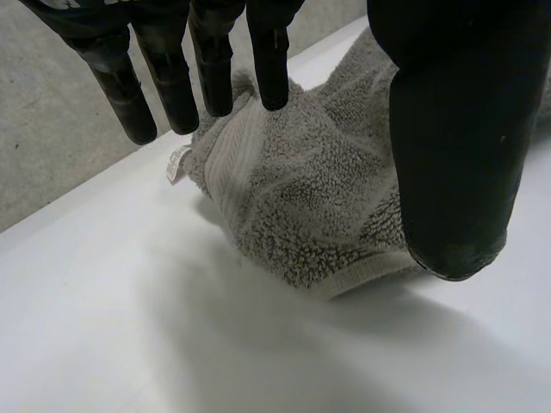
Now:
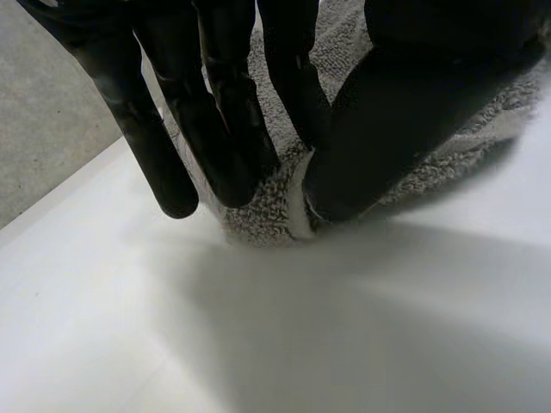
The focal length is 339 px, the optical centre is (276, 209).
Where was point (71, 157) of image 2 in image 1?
[101, 156]
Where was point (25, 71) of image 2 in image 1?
[73, 75]
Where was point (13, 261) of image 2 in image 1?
[39, 247]
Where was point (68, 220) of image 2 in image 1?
[93, 217]
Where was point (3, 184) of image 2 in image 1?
[37, 174]
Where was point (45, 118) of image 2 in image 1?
[83, 118]
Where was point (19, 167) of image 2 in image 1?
[54, 160]
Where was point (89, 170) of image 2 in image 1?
[116, 171]
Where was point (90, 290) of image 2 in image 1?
[108, 286]
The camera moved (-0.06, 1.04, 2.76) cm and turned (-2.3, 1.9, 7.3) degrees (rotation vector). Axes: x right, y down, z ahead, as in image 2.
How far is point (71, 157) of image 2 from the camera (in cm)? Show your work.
Same point in image 1: (101, 156)
Lens distortion: small
With the camera's turn undone = (101, 156) rotated by (2.3, -1.9, -7.3) degrees = (79, 165)
Shift in x = 79 - 71 = 8 px, too small to triangulate
Depth ≈ 56.5 cm
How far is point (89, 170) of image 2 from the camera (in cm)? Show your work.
Same point in image 1: (116, 171)
Lens distortion: small
With the camera's turn undone = (116, 171) rotated by (2.3, -1.9, -7.3) degrees = (97, 178)
Shift in x = 97 - 89 = 8 px, too small to triangulate
Depth ≈ 54.1 cm
